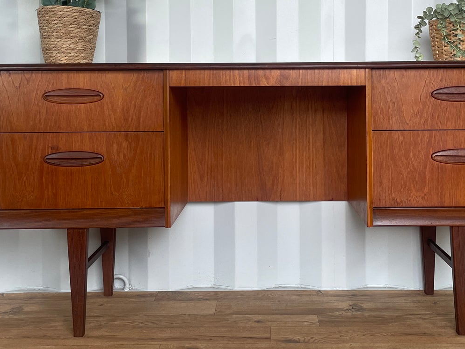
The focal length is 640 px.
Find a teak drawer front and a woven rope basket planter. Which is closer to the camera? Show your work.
Teak drawer front: at (462, 104), depth ≈ 156.3 cm
Woven rope basket planter: at (68, 33), depth ≈ 173.2 cm
Comparison: 156.3 < 173.2
Closer: teak drawer front
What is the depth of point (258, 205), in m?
2.005
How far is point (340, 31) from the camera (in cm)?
197.8
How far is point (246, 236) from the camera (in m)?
2.003
